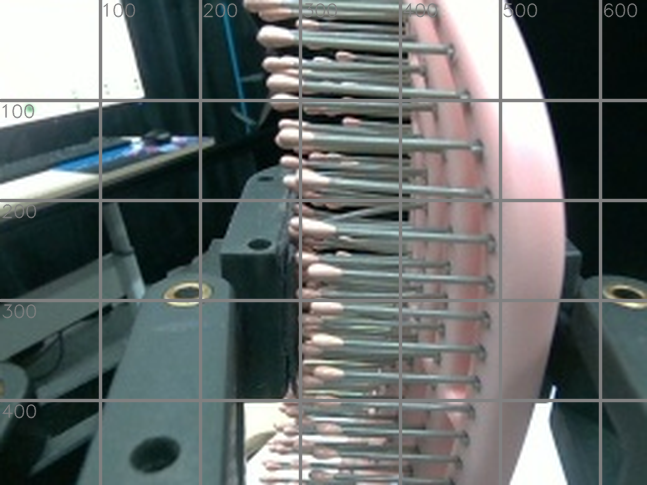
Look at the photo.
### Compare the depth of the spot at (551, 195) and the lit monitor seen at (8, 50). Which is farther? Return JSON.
{"value": "lit monitor seen at (8, 50)"}

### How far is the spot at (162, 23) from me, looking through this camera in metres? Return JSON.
{"value_m": 2.2}

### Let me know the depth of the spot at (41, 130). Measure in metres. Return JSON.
{"value_m": 1.6}

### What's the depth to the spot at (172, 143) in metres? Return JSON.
{"value_m": 1.5}

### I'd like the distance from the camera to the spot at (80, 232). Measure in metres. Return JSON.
{"value_m": 2.0}

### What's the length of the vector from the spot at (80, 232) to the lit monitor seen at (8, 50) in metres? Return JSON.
{"value_m": 0.7}

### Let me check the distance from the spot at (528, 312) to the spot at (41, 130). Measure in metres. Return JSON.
{"value_m": 1.8}

